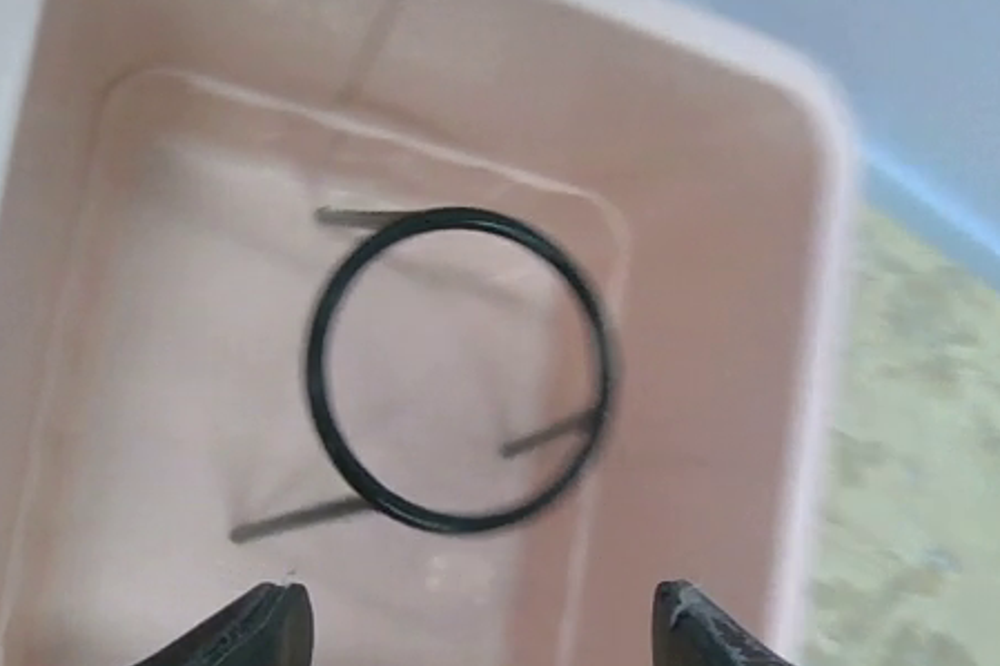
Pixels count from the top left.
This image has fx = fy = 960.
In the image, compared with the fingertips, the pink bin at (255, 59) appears higher.
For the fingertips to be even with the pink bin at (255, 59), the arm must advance 7.4 inches.
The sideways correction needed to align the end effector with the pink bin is 2.8 inches to the left.
